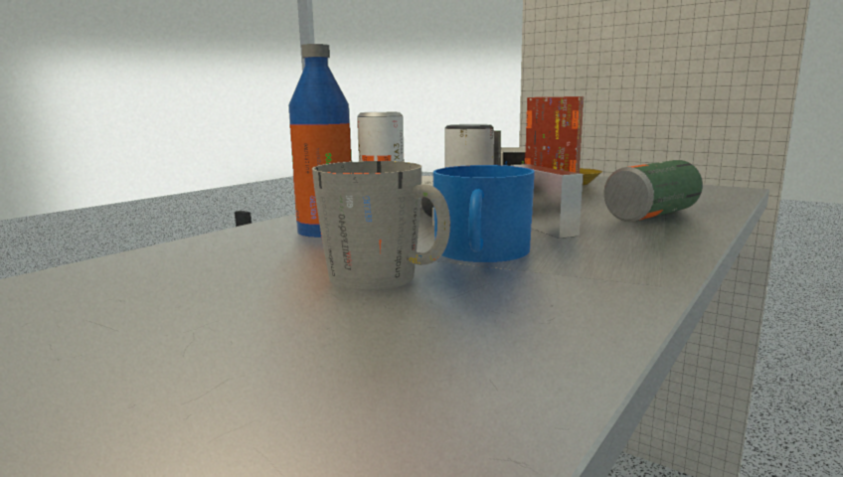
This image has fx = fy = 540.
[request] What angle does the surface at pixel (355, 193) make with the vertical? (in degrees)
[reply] 3 deg
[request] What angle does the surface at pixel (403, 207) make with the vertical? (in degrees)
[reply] 5 deg
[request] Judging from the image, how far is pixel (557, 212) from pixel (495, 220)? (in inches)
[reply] 4.7 inches
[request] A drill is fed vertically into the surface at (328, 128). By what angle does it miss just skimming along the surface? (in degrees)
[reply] 0 deg
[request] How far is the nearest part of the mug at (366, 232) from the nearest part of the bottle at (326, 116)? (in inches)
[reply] 4.3 inches
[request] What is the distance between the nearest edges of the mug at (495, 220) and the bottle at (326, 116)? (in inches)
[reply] 4.5 inches
